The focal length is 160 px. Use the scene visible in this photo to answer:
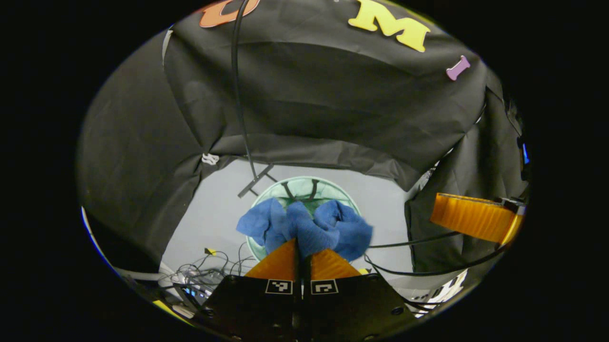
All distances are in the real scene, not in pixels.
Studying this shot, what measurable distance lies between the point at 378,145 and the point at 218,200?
1149mm

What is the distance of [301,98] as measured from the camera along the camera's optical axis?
24.18 inches

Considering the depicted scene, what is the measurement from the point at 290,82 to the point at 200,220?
1.154 meters

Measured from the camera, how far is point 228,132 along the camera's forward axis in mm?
861

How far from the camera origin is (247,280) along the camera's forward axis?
6.5 cm

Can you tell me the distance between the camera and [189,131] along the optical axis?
2.241ft

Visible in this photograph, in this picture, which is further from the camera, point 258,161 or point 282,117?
point 258,161

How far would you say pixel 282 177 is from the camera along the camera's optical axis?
100.8 cm

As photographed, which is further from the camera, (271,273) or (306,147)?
(306,147)

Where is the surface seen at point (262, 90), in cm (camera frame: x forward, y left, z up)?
(58.1, 18.9, 43.8)

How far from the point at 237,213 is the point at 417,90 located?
1.266 metres

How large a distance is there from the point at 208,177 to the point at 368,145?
118.6 centimetres

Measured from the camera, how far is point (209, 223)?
2.899ft

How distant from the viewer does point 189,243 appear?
31.59 inches

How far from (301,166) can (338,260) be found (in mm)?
942

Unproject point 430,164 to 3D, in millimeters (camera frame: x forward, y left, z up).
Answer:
(776, -872, 81)

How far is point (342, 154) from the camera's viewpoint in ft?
3.027

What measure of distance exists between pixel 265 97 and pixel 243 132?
0.220 meters

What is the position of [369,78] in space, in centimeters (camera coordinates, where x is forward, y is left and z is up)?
(45.4, -26.6, 44.3)

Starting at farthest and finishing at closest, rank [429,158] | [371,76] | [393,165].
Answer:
[393,165], [429,158], [371,76]

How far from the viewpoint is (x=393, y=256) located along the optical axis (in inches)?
28.33

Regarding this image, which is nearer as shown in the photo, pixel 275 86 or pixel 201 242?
pixel 275 86

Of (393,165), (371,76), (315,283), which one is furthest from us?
(393,165)
